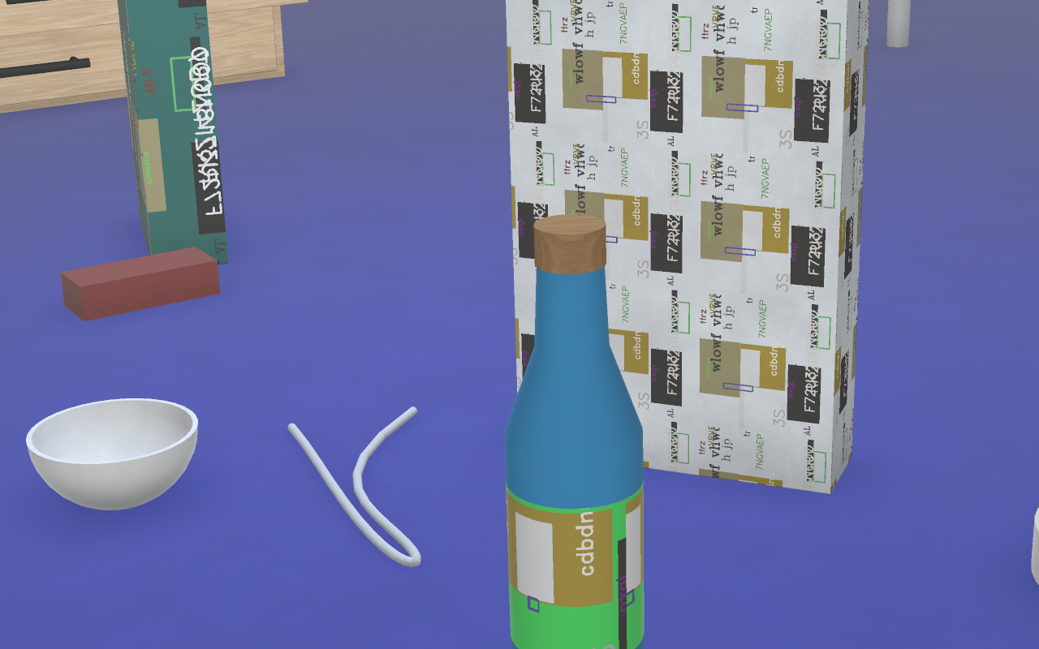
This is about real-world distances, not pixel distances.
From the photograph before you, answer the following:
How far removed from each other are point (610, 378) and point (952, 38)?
1714 millimetres

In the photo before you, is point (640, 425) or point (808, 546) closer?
point (640, 425)

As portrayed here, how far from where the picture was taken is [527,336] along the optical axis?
1.068 m

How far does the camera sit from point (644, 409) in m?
1.053

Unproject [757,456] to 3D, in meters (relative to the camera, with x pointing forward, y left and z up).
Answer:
(1.034, -0.138, -0.077)

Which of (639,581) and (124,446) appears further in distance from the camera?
(124,446)

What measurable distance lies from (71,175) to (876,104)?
87.2cm

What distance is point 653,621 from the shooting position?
890 mm

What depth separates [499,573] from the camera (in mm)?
944

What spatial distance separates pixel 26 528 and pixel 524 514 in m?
0.379

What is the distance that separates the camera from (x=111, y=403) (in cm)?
107.9

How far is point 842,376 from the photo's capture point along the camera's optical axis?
1.022 m

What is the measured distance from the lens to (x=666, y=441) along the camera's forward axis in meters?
1.054

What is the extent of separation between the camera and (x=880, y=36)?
235.4cm

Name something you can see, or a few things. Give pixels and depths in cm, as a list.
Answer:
- bowl (114,441): 108.0 cm
- block (140,283): 136.5 cm

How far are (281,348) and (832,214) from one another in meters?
0.469

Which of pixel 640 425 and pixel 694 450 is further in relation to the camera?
pixel 694 450

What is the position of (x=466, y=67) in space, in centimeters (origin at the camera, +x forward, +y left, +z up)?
(223.3, 6.7, 32.2)
